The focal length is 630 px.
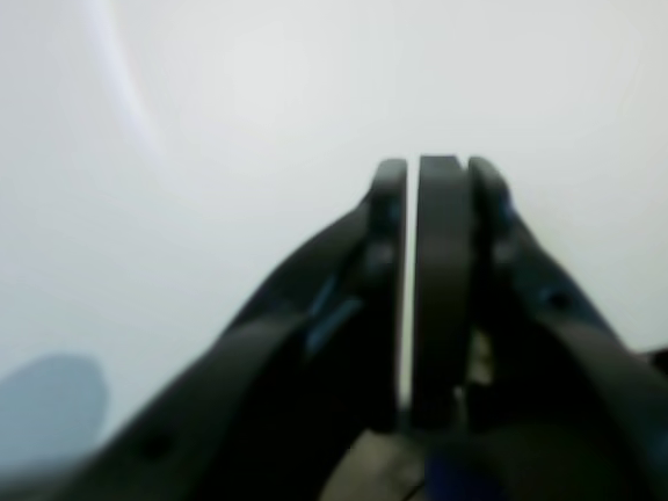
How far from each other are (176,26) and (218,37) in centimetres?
1.6

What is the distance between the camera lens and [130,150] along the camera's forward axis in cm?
24.9

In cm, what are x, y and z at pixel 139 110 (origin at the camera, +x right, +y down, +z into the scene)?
(-7.1, -5.3, 25.0)

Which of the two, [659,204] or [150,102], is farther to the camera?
[659,204]

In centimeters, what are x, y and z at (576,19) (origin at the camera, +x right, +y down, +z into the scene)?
(13.1, -12.5, 32.2)

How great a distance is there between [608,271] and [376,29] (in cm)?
17.9

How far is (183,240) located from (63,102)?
2.51 inches

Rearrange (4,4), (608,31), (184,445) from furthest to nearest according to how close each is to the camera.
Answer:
(608,31) → (4,4) → (184,445)

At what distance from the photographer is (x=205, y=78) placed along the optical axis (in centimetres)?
25.8

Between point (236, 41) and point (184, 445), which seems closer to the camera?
point (184, 445)

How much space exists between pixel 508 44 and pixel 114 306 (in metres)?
0.216

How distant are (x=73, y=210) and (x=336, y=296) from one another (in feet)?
0.596

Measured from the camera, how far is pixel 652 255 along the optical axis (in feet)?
1.127

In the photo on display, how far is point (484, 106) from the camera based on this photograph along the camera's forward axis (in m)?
0.300

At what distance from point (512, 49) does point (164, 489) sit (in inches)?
11.57

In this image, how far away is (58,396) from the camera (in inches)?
9.52

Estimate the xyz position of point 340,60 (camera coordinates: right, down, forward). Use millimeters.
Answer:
(4, -83, 277)

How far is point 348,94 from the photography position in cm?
27.8

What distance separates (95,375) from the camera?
246 mm

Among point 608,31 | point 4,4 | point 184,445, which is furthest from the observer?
point 608,31

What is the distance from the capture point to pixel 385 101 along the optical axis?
0.283 meters

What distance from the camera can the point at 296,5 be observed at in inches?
10.63
